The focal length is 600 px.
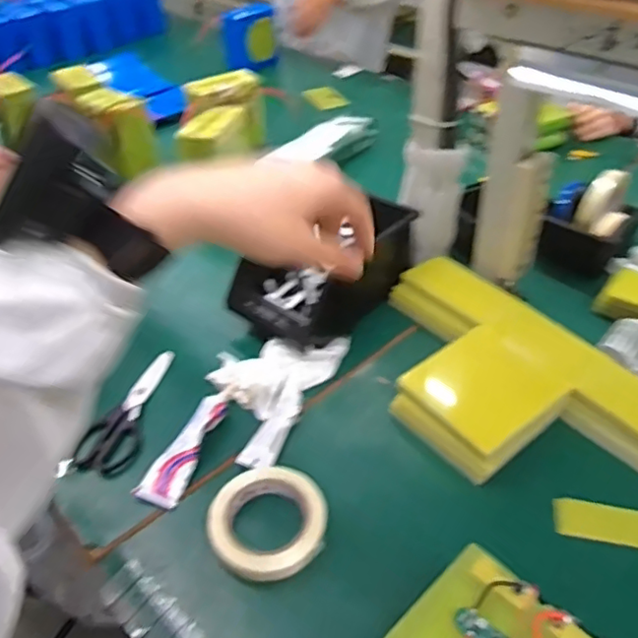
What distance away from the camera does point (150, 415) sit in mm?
722

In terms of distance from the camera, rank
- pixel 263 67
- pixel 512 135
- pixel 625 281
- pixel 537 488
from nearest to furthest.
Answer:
pixel 537 488 → pixel 512 135 → pixel 625 281 → pixel 263 67

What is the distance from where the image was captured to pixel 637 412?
0.67 m

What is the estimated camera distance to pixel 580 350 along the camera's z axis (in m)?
0.71

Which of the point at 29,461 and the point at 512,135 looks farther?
the point at 512,135

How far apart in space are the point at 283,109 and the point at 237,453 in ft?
3.23

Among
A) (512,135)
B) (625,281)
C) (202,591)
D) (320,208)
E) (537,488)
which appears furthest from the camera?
(625,281)

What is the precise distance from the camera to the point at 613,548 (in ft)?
1.91

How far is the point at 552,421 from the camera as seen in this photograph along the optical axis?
697mm

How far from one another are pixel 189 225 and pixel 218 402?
1.372 ft

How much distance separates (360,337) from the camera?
0.82 metres

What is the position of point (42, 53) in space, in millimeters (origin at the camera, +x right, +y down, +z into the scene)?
(-812, -780, 1773)

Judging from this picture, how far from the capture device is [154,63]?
161.3 centimetres

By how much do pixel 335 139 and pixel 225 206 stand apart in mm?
928

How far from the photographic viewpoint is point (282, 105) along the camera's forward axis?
56.40 inches

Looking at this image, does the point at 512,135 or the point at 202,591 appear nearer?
the point at 202,591

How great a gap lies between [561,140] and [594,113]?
0.08 meters

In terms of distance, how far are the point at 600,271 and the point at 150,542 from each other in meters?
0.71

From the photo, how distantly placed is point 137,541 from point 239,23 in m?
1.44

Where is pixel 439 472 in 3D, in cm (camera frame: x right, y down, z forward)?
(13.0, 16.5, 65.1)

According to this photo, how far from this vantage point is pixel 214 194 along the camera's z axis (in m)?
0.32

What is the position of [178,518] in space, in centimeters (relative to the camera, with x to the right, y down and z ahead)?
(-14.2, 20.2, 61.2)

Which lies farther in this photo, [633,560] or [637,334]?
[637,334]
